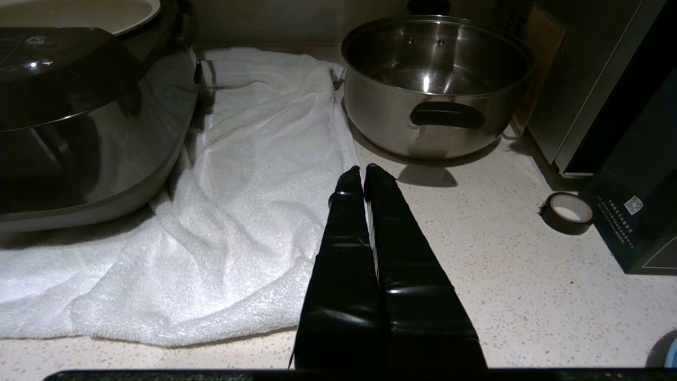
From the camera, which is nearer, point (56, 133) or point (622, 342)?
point (56, 133)

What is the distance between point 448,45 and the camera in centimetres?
56.2

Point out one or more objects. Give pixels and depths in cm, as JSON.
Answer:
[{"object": "dark roll", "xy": [567, 211], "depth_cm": 41.8}]

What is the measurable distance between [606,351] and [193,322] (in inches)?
14.62

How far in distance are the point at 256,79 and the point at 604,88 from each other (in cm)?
49.6

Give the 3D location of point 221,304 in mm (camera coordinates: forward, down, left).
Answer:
(324, 106, 112)

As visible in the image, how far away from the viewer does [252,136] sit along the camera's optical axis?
50.5 cm

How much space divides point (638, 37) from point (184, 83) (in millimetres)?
497

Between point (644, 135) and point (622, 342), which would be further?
point (644, 135)

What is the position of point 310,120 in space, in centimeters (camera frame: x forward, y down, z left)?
(53.5, -11.3, 4.5)

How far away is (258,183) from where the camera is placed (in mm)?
436

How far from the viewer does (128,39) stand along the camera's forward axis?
0.339 m

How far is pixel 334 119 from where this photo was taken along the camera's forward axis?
0.539 meters

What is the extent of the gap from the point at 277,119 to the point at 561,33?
15.72 inches

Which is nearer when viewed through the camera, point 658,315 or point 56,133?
point 56,133

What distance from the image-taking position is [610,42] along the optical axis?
1.140 ft

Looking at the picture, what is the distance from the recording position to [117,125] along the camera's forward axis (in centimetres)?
30.6

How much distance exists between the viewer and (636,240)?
1.165 ft
